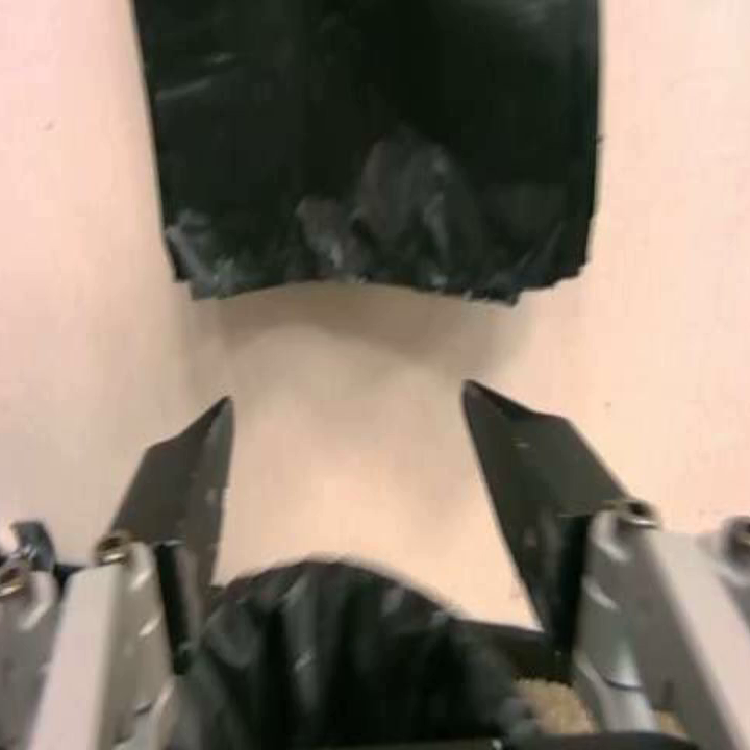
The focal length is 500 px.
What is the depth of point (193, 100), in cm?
36.4
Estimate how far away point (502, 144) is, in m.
0.294
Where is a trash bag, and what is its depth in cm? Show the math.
Position in the image: (403, 142)
Edges: (156, 150), (595, 150)
Span in pixels = 595 - 156 = 439 px
Actual span: about 29.2 cm
Distance from the camera = focal length * actual span / span in pixels = 500 * 29.2 / 439 = 33.3 cm
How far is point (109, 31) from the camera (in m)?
0.425
